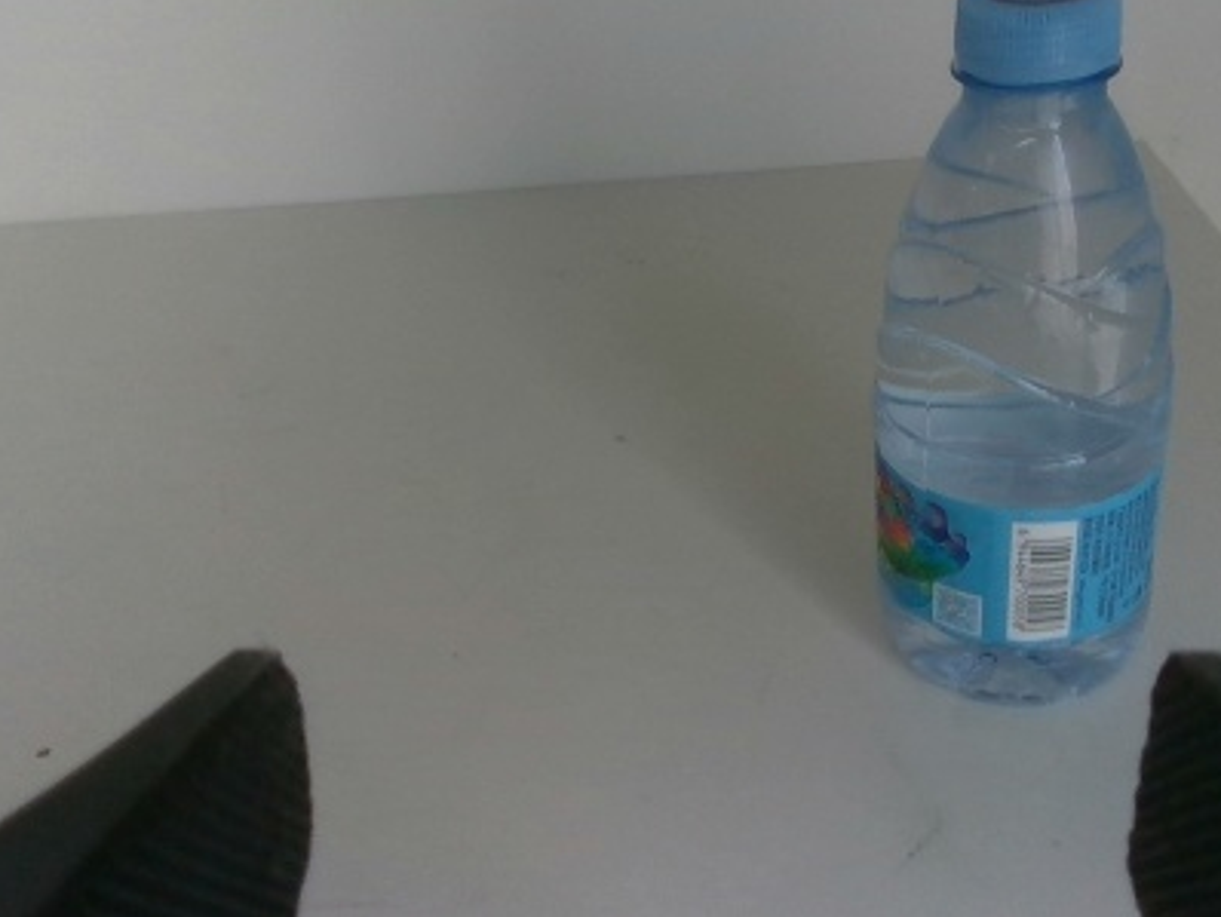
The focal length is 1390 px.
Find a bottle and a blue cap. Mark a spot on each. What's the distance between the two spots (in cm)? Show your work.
Bottle: pixel (1026, 329), depth ≈ 29.3 cm
Blue cap: pixel (1038, 23), depth ≈ 26.3 cm
Difference across the image ≈ 5.7 cm
Depth difference = 29.3 - 26.3 = 3.0 cm
Distance = √(difference across the image² + depth difference²) = √(5.7² + 3.0²) = 6.4 cm
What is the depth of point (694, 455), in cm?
44.5
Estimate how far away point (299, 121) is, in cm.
61.9
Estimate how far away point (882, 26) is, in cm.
59.9
